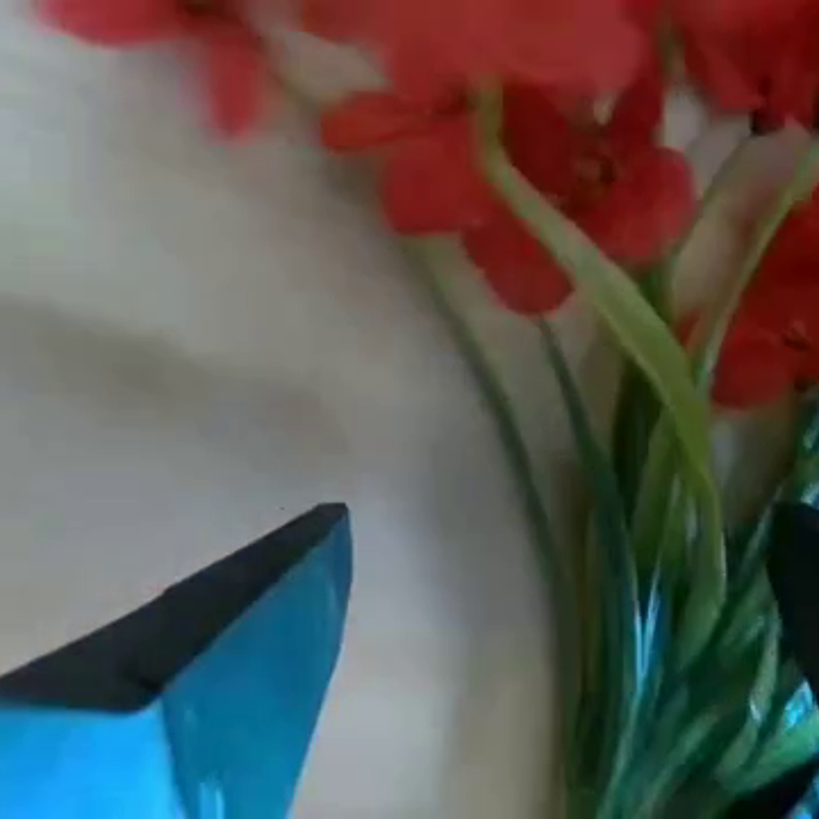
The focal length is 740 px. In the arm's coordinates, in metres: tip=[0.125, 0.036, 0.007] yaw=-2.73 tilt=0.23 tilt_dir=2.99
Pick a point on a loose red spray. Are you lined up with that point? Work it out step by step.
Loose red spray: pixel (631, 201)
Spot straight below the gripper: (538, 459)
Offset right in the image ≈ 0.011 m
Offset up in the image ≈ 0.044 m
Image right, in the arm's axes = (cos(yaw), sin(yaw)) = (cos(-2.73), sin(-2.73)) = (-0.916, -0.400)
Image up, in the arm's axes = (-sin(yaw), cos(yaw)) = (0.400, -0.916)
Move = offset right × image right + offset up × image up = 0.011 × (-0.916, -0.400) + 0.044 × (0.400, -0.916) = (0.008, -0.045) m
Target = tip + move = (0.125, 0.036) + (0.008, -0.045) = (0.133, -0.009) m
Length of the move = √(0.008² + (-0.045)²) = 0.046 m
Lined up (within 0.02 m)? 0.046 ≥ 0.02, so no
